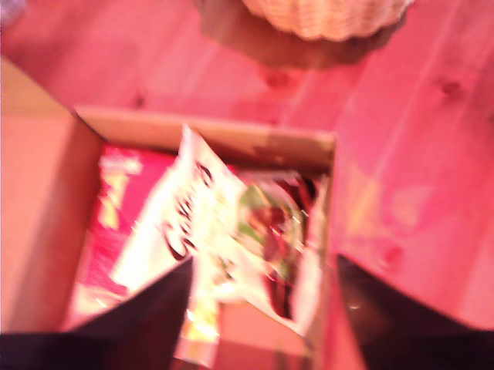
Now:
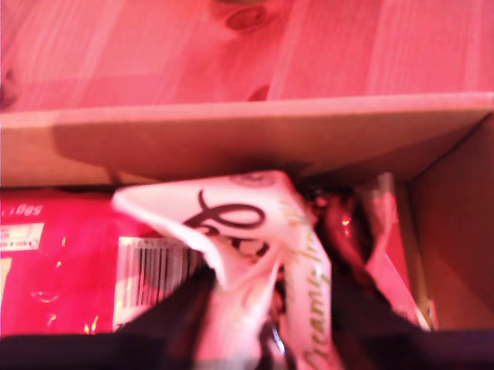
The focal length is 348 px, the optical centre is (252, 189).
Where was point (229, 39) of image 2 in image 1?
[265, 89]
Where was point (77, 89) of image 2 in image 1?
[178, 102]
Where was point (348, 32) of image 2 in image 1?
[330, 99]
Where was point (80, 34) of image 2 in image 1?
[186, 71]
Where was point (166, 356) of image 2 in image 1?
on the gripper
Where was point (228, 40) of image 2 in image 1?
[264, 90]
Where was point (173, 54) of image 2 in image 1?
[232, 92]
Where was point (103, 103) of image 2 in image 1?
[190, 112]
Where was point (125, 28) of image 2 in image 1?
[210, 73]
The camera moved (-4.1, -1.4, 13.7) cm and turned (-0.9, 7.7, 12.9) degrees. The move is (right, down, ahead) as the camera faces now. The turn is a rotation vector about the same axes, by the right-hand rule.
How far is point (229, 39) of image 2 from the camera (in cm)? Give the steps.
Match in image 1: (265, 89)
Lens distortion: small
With the camera's turn undone = (265, 89) rotated by (0.9, -7.7, -12.9) degrees = (195, 87)
Disparity in y = 87 − 39 = 48 px
Pixels from centre = 87 − 189 = -102 px
Depth = (focal length × move down − pixels from centre × move ahead) / disparity = (348 × (-1.4) − (-102) × 13.7) / 48 = (-487.2 − (-1397.4)) / 48 = 910.2 / 48 = 19.0 cm
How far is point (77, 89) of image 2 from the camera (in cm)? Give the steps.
Match in image 1: (178, 102)
Lens distortion: small
With the camera's turn undone = (178, 102) rotated by (0.9, -7.7, -12.9) degrees = (108, 117)
Disparity in x = 108 − 77 = 31 px
Pixels from centre = 108 − 252 = -144 px
Depth = (focal length × move right − pixels from centre × move ahead) / disparity = (348 × (-4.1) − (-144) × 13.7) / 31 = (-1426.8 − (-1972.8)) / 31 = 546 / 31 = 17.6 cm
